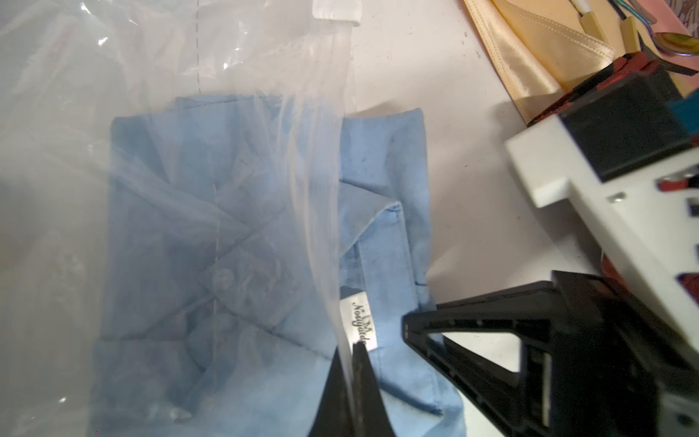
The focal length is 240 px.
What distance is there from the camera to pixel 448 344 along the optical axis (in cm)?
13.6

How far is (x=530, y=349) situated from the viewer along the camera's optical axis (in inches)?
3.92

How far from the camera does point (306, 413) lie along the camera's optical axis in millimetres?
136

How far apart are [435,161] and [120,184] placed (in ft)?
0.750

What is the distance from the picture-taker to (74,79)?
16.3cm

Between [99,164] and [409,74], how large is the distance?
0.246 m

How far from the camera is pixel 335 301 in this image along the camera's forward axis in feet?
0.474

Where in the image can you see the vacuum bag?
(113, 75)

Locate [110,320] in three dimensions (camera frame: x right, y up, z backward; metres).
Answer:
(-0.136, -0.057, -0.140)

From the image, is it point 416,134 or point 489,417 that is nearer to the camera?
point 489,417

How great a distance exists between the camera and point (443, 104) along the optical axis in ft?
0.759

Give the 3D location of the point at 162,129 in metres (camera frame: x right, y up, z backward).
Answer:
(-0.124, 0.053, -0.164)

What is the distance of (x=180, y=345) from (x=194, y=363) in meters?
0.013

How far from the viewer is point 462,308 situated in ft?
0.405

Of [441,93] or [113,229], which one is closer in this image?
[113,229]

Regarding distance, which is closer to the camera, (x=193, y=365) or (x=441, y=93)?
(x=193, y=365)

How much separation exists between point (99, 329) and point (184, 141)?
114 millimetres

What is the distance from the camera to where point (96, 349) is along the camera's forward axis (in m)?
0.137
